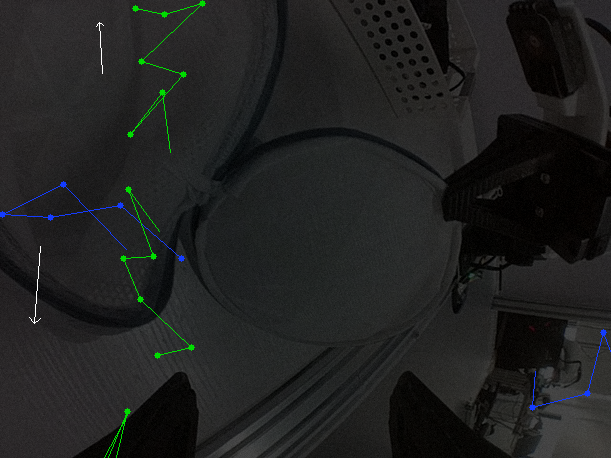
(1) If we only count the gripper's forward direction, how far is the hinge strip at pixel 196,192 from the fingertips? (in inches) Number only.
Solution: 3.0
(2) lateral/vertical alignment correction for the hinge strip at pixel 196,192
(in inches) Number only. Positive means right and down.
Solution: [-1.8, -1.5]
